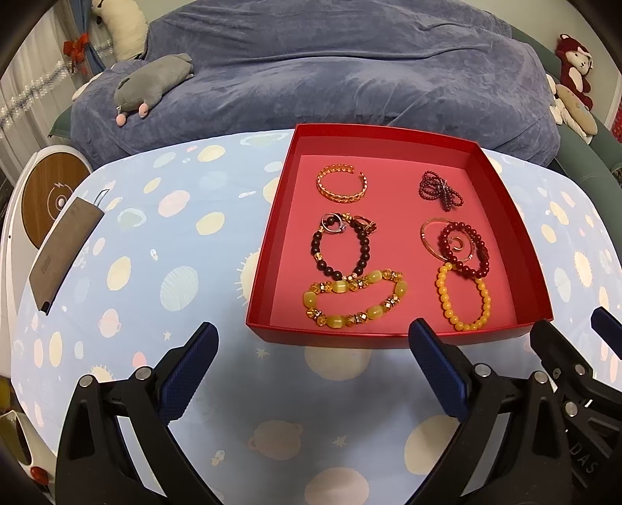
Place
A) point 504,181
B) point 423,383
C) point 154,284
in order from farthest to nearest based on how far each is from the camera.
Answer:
point 504,181, point 154,284, point 423,383

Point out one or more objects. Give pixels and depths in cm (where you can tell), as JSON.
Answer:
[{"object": "desk", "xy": [156, 249], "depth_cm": 23.2}, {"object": "grey plush", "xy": [154, 86], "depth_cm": 61.6}, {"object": "red tray", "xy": [268, 249], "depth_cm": 17.6}, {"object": "thin gold bangle", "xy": [432, 237]}, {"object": "brown pouch", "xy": [64, 253]}, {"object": "blue blanket", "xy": [331, 70], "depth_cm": 64.2}]

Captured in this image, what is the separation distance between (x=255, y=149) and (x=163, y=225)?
0.550 ft

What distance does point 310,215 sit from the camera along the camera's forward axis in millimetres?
241

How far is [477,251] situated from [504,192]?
7.4 cm

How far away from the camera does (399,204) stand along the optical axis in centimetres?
24.5

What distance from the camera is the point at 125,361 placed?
16.3 cm

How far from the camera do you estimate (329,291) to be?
193 mm

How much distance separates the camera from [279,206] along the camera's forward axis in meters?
0.204

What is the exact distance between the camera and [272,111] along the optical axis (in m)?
0.651

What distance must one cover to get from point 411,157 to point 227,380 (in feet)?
1.056

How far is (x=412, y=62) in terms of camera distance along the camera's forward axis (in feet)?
2.394

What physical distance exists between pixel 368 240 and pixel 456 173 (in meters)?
0.184

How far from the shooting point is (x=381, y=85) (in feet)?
1.961

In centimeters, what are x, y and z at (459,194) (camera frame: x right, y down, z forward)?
(18.3, -7.2, 24.9)

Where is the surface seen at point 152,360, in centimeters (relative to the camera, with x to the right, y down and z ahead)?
(-14.5, 9.8, 16.6)

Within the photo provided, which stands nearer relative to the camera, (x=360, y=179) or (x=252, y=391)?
(x=252, y=391)

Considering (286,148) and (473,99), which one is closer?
(286,148)
